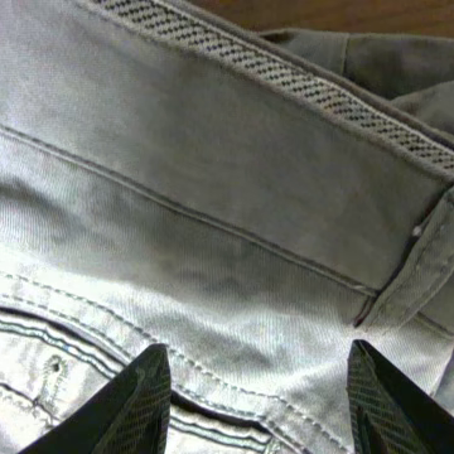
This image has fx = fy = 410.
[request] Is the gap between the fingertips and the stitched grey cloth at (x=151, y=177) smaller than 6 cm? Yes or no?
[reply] no
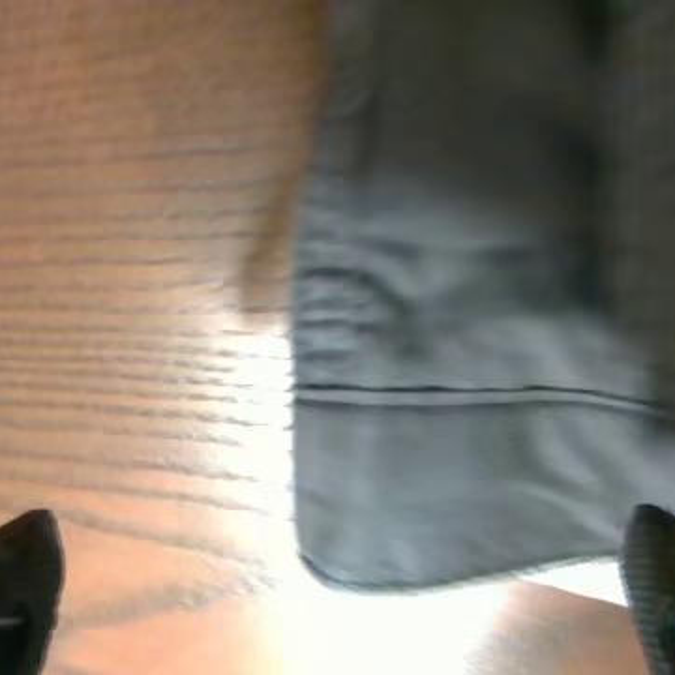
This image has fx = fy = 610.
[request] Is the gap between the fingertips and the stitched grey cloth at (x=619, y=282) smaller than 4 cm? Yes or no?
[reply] no
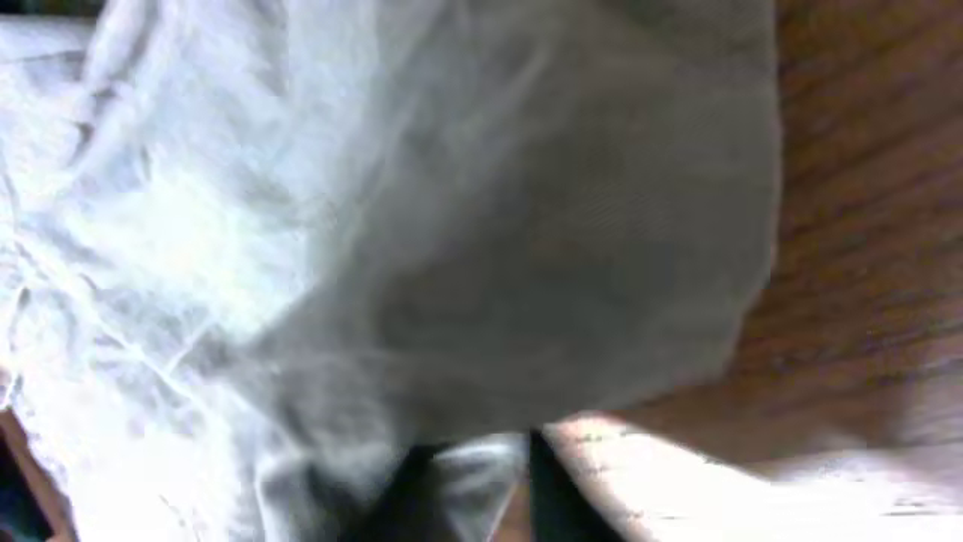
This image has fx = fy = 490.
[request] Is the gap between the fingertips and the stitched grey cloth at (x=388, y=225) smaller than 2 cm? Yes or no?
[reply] no
